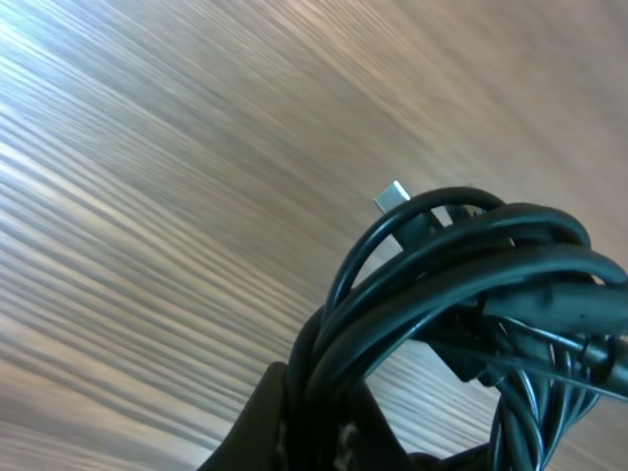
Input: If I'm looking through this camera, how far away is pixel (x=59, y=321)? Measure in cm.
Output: 23.0 cm.
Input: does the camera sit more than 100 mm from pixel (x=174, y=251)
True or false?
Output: True.
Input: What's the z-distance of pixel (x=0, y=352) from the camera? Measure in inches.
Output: 8.8 in.
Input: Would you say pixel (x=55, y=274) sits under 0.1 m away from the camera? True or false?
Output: False.
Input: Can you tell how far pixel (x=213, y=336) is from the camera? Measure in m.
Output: 0.258 m.
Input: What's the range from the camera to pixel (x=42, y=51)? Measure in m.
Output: 0.203 m.
